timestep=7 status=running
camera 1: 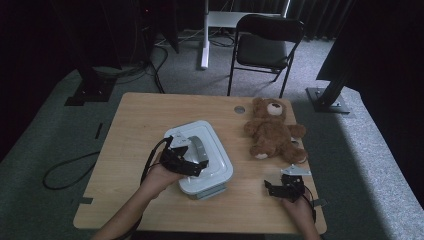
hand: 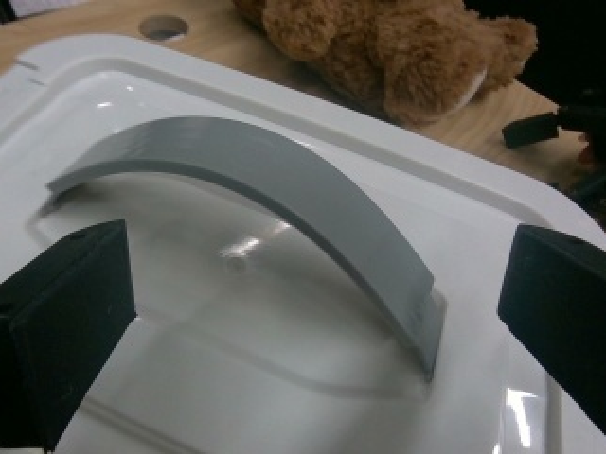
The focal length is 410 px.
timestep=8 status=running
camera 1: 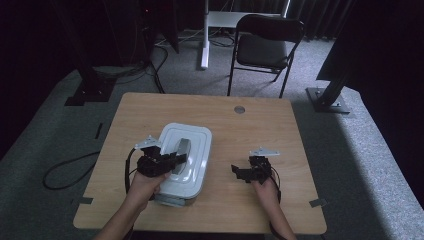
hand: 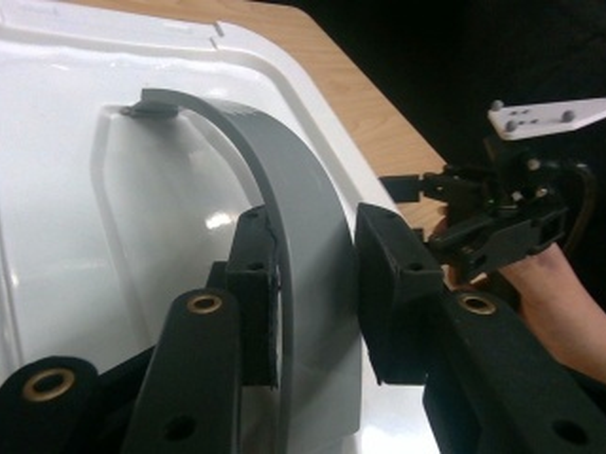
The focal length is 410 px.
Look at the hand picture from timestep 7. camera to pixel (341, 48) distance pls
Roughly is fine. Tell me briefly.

Roughly 328 millimeters from the viewpoint.

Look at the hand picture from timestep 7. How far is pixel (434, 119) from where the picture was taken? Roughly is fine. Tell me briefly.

Around 282 millimeters.

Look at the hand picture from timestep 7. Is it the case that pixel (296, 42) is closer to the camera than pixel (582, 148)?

Yes

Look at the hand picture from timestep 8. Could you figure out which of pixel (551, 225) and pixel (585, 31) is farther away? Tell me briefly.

Farther: pixel (585, 31)

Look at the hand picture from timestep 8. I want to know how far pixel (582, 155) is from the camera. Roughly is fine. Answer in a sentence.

That's 962 millimeters.

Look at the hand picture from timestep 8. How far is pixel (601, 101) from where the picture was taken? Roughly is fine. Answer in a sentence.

I'd estimate 269 millimeters.

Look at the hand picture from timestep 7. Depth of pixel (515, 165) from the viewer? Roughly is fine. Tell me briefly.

About 370 millimeters from the camera.

